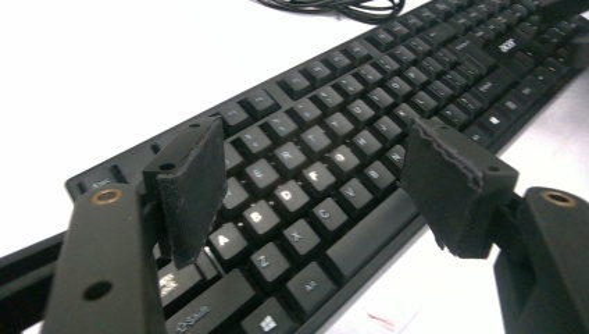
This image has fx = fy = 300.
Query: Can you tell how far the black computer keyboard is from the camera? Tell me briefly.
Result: Approximately 6.2in.
